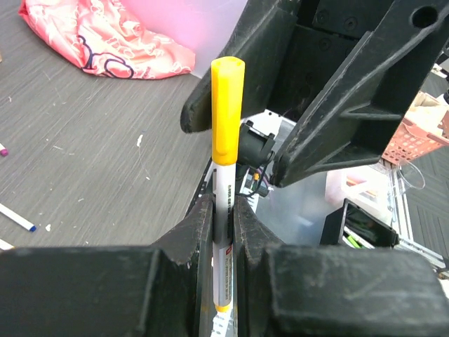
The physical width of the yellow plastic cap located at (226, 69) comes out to 0.01 meters.
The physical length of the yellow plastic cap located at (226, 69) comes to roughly 0.04 meters.
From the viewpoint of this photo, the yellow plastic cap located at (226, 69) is 0.10 meters away.
